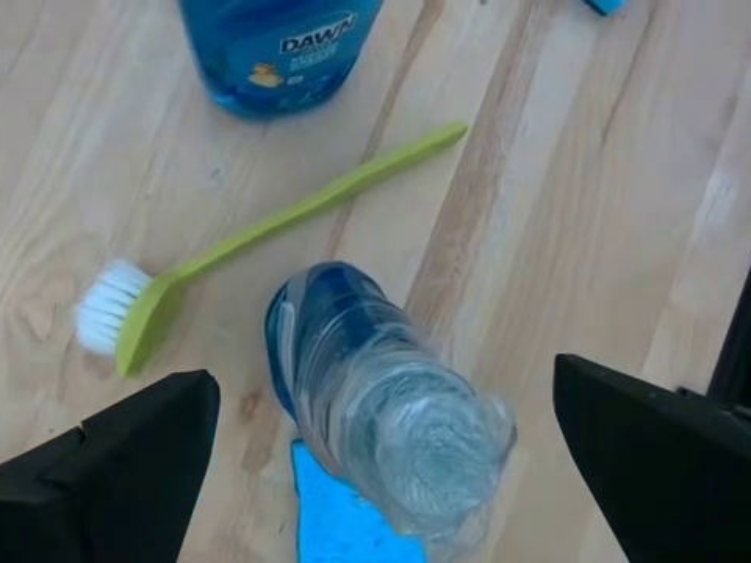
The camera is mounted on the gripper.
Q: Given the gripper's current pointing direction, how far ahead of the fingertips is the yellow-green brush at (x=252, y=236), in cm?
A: Approximately 12.4 centimetres.
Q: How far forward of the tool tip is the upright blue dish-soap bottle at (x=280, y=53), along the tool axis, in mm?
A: Approximately 101 millimetres.
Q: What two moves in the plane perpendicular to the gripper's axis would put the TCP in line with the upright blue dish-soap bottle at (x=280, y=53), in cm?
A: 2.9 centimetres left, 7.2 centimetres up.
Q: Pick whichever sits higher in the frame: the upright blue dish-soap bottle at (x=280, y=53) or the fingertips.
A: The upright blue dish-soap bottle at (x=280, y=53).
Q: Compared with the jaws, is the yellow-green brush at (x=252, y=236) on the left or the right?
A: Left.
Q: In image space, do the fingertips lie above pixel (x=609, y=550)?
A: Yes.
